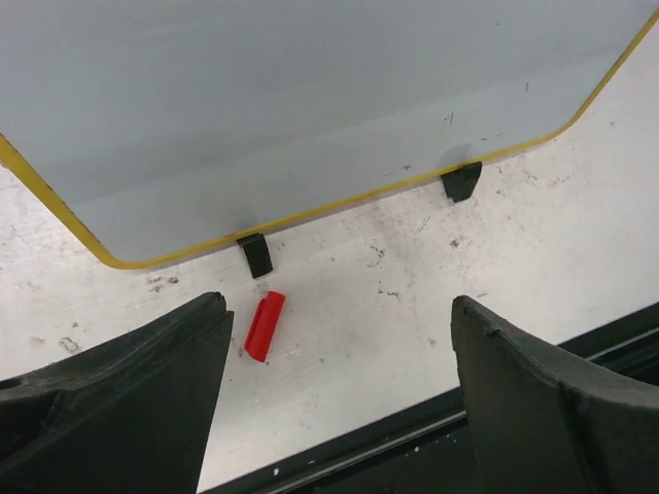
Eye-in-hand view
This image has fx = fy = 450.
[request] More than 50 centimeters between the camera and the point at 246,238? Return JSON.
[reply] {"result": false}
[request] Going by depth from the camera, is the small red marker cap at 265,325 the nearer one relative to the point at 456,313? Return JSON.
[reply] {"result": false}
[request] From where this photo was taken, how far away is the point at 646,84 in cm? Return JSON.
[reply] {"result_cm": 34.6}
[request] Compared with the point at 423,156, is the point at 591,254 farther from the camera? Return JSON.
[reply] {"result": true}
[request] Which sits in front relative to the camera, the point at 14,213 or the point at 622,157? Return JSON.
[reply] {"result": "point at 14,213"}
